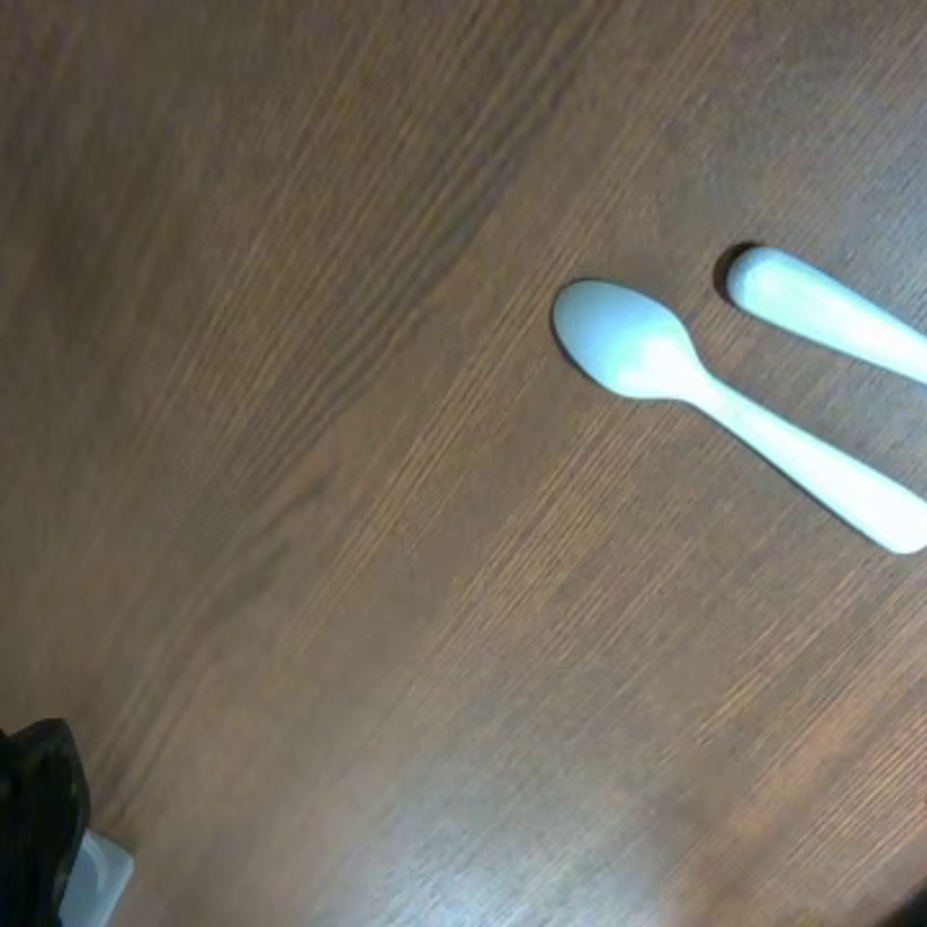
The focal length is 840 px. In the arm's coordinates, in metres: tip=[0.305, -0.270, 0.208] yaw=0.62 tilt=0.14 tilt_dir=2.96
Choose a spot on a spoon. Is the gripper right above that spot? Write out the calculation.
Spoon: pixel (624, 336)
Spot straight below the gripper: (549, 364)
Error right in the picture ≈ 0.025 m
Error up in the picture ≈ 0.013 m
Picture right, in the arm's axes = (cos(yaw), sin(yaw)) = (cos(0.62), sin(0.62)) = (0.814, 0.581)
Picture up, in the arm's axes = (-sin(yaw), cos(yaw)) = (-0.581, 0.814)
Move = error right × picture right + error up × picture up = 0.025 × (0.814, 0.581) + 0.013 × (-0.581, 0.814) = (0.013, 0.025) m
Target = tip + move = (0.305, -0.270) + (0.013, 0.025) = (0.318, -0.245) m
Length of the move = √(0.013² + 0.025²) = 0.028 m
Lined up (within 0.02 m)? 0.028 ≥ 0.02, so no
